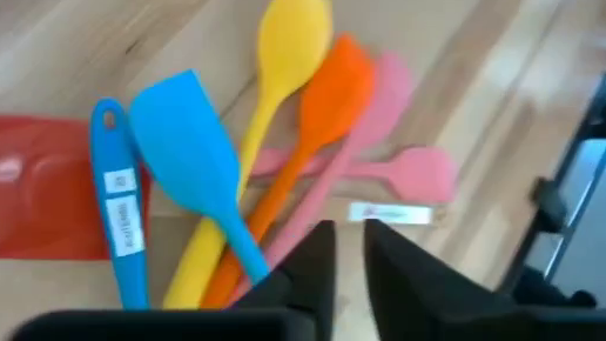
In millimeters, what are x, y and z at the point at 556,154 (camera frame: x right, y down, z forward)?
(244, -15, 356)

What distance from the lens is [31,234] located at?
167 mm

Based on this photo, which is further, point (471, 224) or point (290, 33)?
point (471, 224)

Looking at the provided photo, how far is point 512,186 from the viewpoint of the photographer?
1.072 ft

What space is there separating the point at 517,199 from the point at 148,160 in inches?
12.09

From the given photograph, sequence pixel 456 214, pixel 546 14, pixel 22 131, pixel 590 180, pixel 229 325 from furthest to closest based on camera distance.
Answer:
pixel 590 180
pixel 546 14
pixel 456 214
pixel 22 131
pixel 229 325

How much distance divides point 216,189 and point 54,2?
110 millimetres

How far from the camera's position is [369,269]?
94mm

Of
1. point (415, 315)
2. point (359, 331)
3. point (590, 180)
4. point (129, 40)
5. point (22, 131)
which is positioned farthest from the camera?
point (590, 180)

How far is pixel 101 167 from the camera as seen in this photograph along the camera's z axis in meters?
0.165

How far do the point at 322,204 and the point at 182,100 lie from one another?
4.05 inches

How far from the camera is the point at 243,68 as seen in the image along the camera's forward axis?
21.3cm

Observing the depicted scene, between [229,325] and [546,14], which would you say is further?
[546,14]

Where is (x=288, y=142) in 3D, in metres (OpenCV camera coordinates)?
(-0.009, -0.016, 0.227)

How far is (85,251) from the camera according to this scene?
0.176m

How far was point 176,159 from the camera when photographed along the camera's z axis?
174 millimetres

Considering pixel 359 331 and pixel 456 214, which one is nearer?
pixel 359 331

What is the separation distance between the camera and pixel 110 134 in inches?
6.51

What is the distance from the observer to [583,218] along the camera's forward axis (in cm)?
191.9

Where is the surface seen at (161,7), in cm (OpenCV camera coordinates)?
(-7.1, -8.2, 19.3)

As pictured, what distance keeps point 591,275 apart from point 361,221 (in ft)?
7.737

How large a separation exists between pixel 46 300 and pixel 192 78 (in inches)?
4.78

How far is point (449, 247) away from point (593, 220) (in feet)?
7.284
